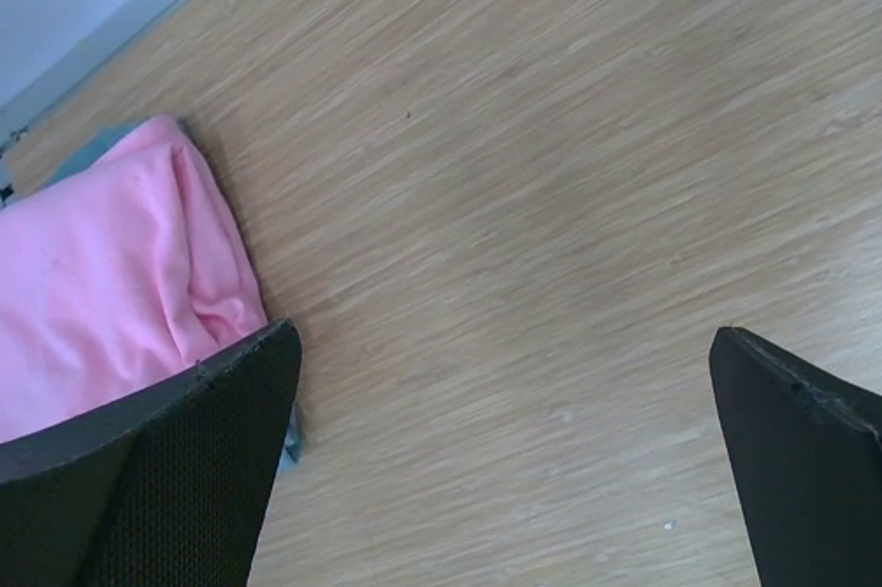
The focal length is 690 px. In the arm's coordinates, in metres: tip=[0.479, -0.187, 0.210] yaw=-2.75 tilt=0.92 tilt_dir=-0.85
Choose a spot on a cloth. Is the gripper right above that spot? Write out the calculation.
Cloth: pixel (113, 278)
Going straight down, the gripper lands at: (672, 282)
Gap right in the picture ≈ -0.278 m
Gap up in the picture ≈ 0.000 m
Picture right, in the arm's axes = (cos(yaw), sin(yaw)) = (cos(-2.75), sin(-2.75)) = (-0.924, -0.382)
Picture up, in the arm's axes = (-sin(yaw), cos(yaw)) = (0.382, -0.924)
Move = gap right · picture right + gap up · picture up = -0.278 · (-0.924, -0.382) + 0.000 · (0.382, -0.924) = (0.257, 0.106) m
Goal = tip + move = (0.479, -0.187) + (0.257, 0.106) = (0.736, -0.081) m
Length of the move = √(0.257² + 0.106²) = 0.278 m
Lined up (within 0.02 m)? 0.278 ≥ 0.02, so no
